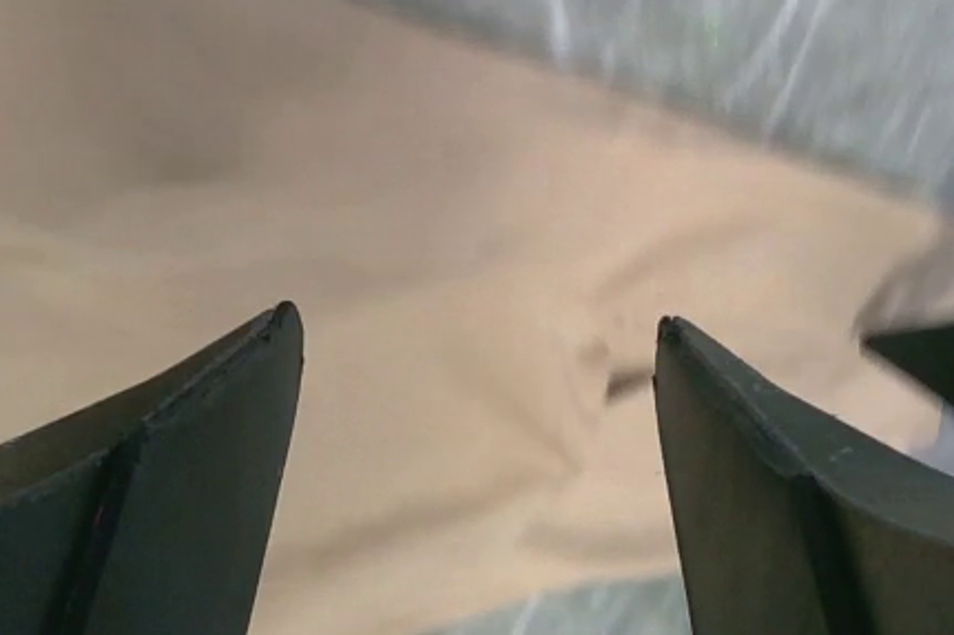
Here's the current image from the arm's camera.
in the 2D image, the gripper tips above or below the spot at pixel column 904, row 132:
below
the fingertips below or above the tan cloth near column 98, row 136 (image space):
below
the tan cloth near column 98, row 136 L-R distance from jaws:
8cm left
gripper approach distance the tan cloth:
5cm
